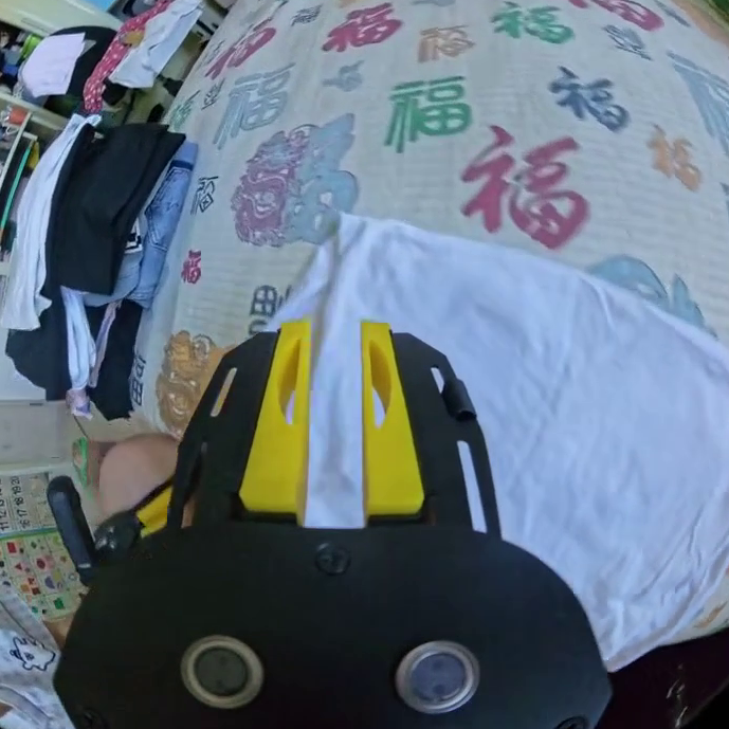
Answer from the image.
Is the surface at (258, 302) further away from the camera than the surface at (321, 553)? True or false?
Answer:
true
Is the surface at (269, 150) further away from the camera than the surface at (275, 586)? True or false?
Answer:
true
Is the surface at (439, 473) further away from the camera than the surface at (76, 279)? True or false?
Answer:
false
